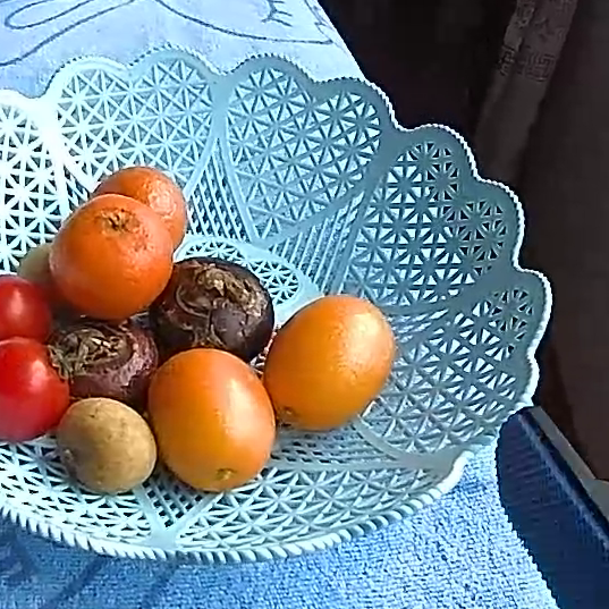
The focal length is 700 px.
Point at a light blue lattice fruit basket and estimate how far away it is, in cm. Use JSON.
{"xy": [343, 162], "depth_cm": 27.8}
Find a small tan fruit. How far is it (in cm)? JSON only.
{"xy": [107, 446], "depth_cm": 17.3}
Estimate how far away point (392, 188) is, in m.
0.265
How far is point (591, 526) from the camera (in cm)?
7.7
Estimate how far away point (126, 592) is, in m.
0.168
